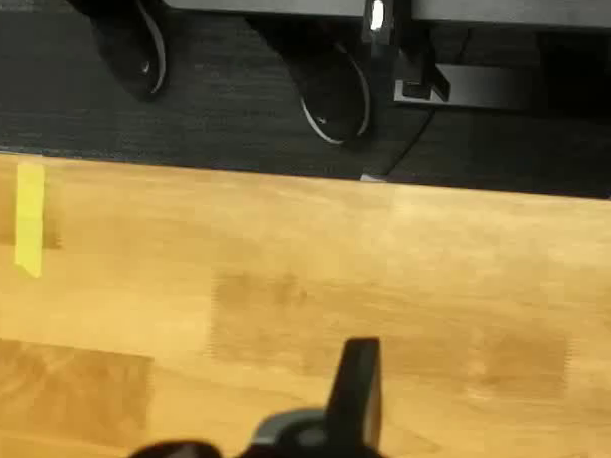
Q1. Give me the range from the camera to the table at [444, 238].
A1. It's roughly 516mm from the lens.

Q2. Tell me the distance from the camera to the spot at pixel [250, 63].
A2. Maybe 1444mm.

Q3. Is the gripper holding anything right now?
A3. Nothing that can be seen

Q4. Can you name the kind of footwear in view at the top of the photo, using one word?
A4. Sneakers

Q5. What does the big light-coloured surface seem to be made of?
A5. It seems to be made of wood.

